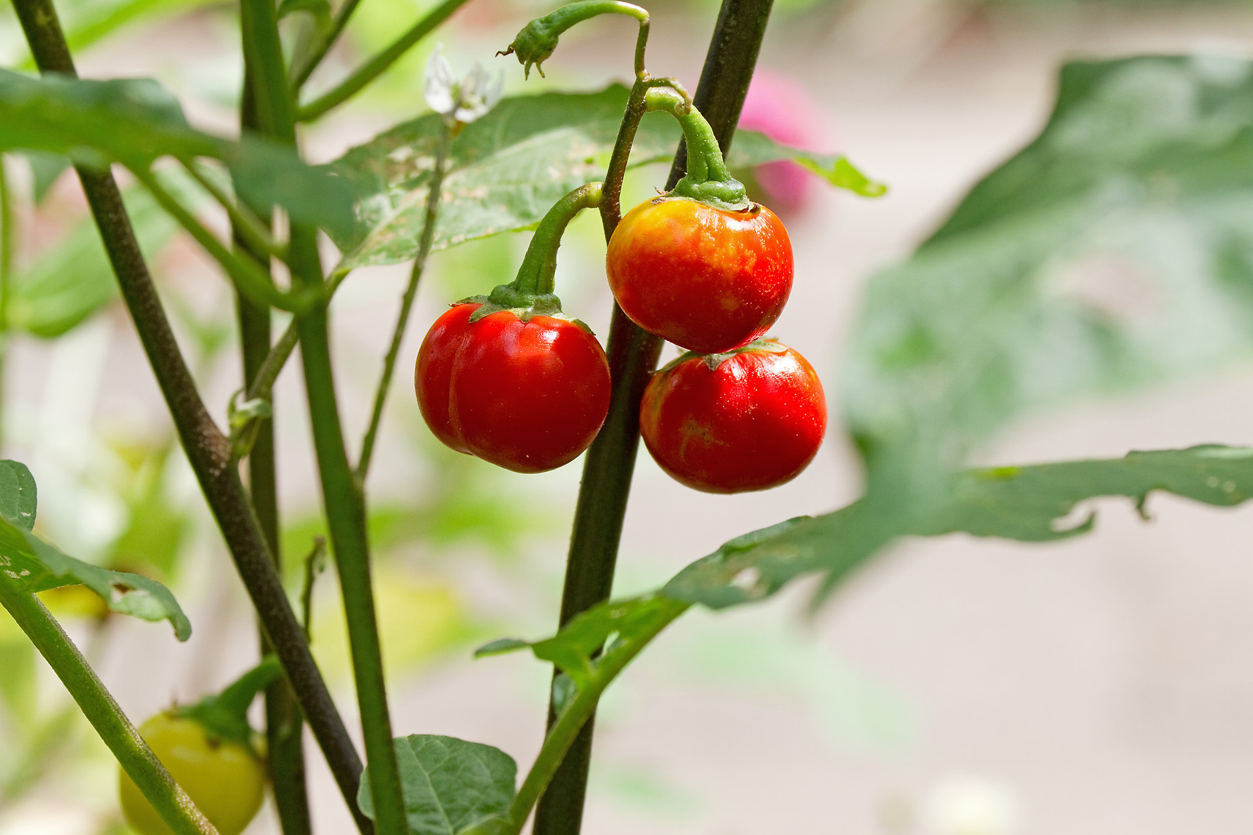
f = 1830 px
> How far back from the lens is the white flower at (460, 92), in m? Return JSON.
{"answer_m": 0.22}
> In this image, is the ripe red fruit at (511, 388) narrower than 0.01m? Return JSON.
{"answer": false}
